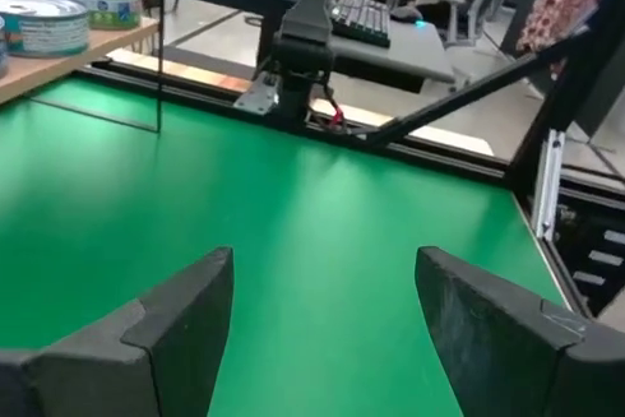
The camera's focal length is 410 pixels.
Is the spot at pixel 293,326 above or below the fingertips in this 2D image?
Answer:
below
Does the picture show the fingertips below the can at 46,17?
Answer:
yes
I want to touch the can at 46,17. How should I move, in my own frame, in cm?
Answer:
left by 19.9, then up by 7.4, then forward by 24.6
